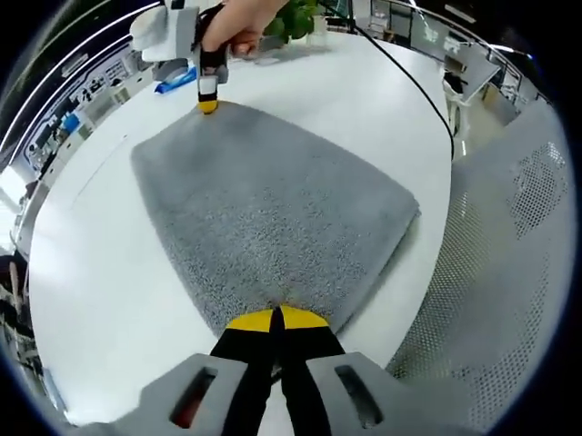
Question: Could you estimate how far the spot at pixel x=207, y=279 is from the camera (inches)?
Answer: 4.9 in

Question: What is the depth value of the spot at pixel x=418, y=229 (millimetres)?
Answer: 141 mm

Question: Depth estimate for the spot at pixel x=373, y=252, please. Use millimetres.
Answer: 128 mm

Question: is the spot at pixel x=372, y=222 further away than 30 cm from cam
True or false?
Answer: false

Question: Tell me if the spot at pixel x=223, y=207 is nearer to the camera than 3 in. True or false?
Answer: false

